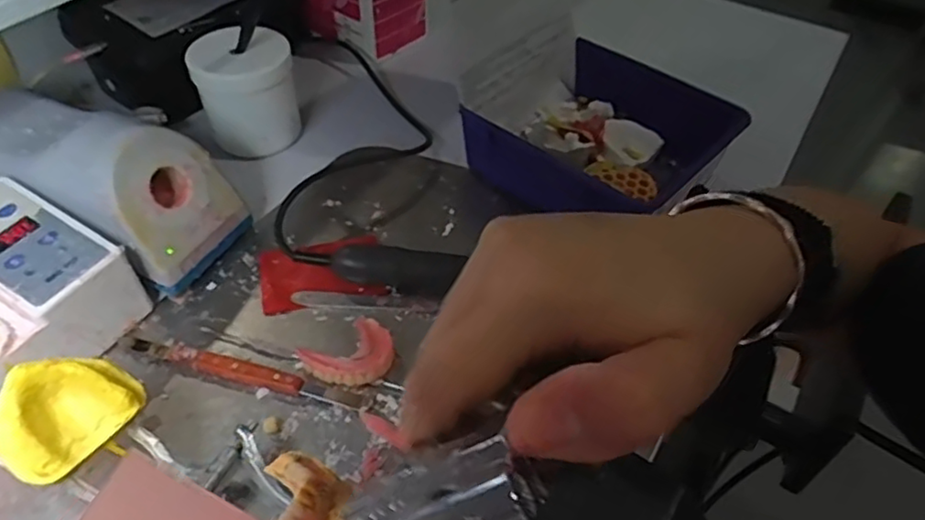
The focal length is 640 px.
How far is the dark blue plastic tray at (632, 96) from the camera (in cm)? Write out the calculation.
Edge pixels: (459, 110), (750, 121)
Physical size ≈ 22.8 cm
Apparent size = √((750 − 459)² + (121 − 110)²) = 291 px
Depth = focal length × physical size / apparent size = 640 × 22.8 / 291 = 50.1 cm
